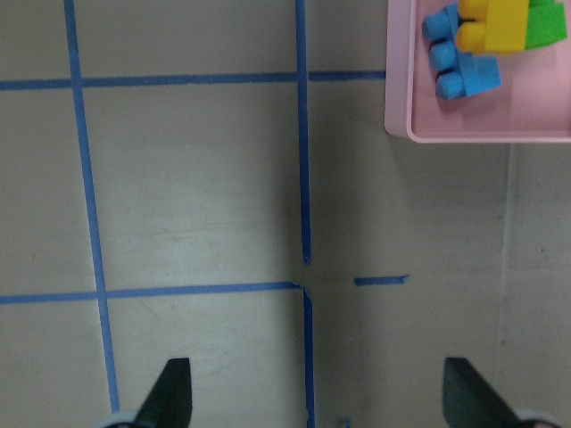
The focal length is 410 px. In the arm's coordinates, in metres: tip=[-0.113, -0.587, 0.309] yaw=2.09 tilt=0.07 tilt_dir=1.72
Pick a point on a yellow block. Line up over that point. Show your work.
Yellow block: pixel (496, 30)
Going straight down, the gripper lands at: (283, 228)
Gap right in the image ≈ 0.206 m
Gap up in the image ≈ 0.197 m
Image right, in the arm's axes = (cos(yaw), sin(yaw)) = (cos(2.09), sin(2.09)) = (-0.496, 0.868)
Image up, in the arm's axes = (-sin(yaw), cos(yaw)) = (-0.868, -0.496)
Move = gap right * image right + gap up * image up = 0.206 * (-0.496, 0.868) + 0.197 * (-0.868, -0.496) = (-0.273, 0.081) m
New position = tip + move = (-0.113, -0.587) + (-0.273, 0.081) = (-0.386, -0.506) m
Distance to move = sqrt((-0.273)^2 + 0.081^2) = 0.285 m
Lined up before moving (within 0.02 m)? 0.285 >= 0.02, so no
